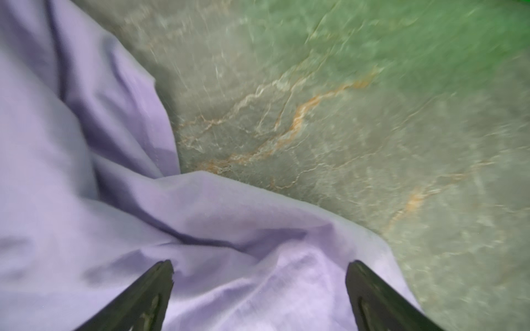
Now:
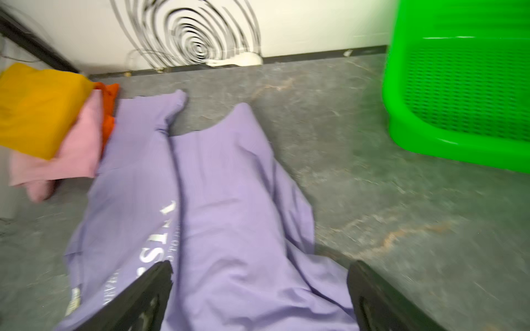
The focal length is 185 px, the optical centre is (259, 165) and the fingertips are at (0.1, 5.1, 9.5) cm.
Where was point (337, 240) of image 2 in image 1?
[219, 139]
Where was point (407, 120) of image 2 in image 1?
out of view
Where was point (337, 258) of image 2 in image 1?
[224, 170]
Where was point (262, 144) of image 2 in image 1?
out of view
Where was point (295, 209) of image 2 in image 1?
[124, 94]
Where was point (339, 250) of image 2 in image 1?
[224, 155]
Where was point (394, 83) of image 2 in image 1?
out of view
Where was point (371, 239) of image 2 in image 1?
[272, 122]
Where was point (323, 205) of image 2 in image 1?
[188, 80]
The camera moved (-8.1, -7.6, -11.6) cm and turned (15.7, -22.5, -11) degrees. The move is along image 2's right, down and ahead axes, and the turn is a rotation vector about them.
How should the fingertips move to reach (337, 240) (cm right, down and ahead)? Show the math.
Same point in image 1: (219, 139)
Lens distortion: small, but non-square pixels can throw off triangulation
Depth ≈ 25.2 cm
Right of the camera ≈ 10.6 cm
Down from the camera ≈ 9.6 cm
Offset = (right, down, depth) − fingertips = (10.6, 9.6, 25.2) − (0.1, 5.1, 9.5) = (10.5, 4.5, 15.7) cm
Between the fingers? no
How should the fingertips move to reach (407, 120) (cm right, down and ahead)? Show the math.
Same point in image 1: out of view, so can't triangulate
Depth ≈ 18.9 cm
Right of the camera ≈ 15.2 cm
Down from the camera ≈ -4.3 cm
Offset = (right, down, depth) − fingertips = (15.2, -4.3, 18.9) − (0.1, 5.1, 9.5) = (15.1, -9.4, 9.4) cm
Between the fingers? no
